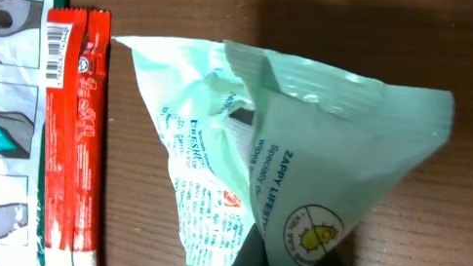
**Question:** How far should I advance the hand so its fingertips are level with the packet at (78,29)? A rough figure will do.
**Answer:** 9 centimetres

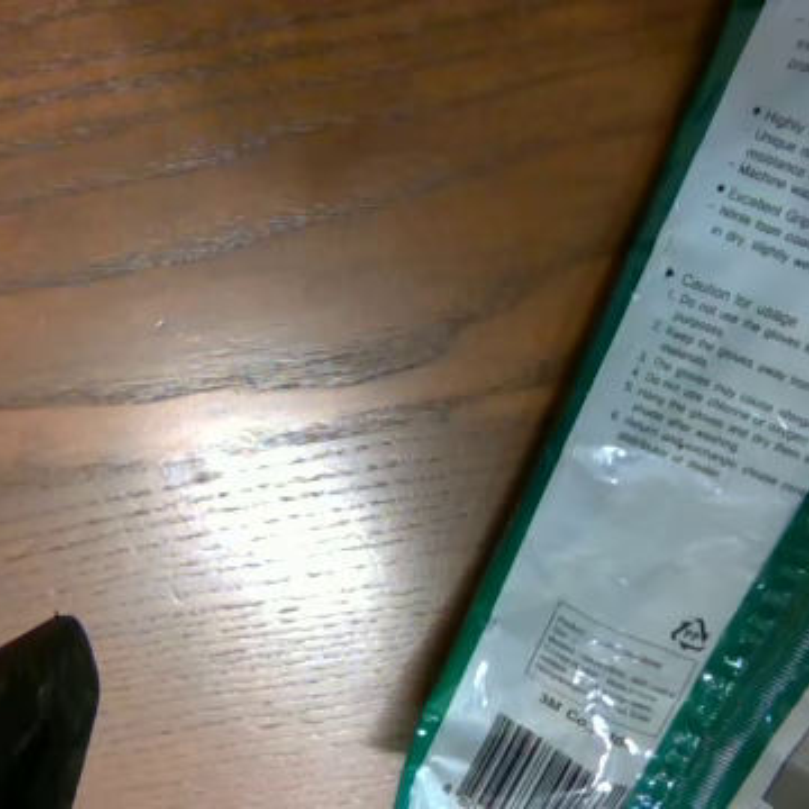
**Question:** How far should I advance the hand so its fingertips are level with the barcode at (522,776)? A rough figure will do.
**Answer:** 6 centimetres

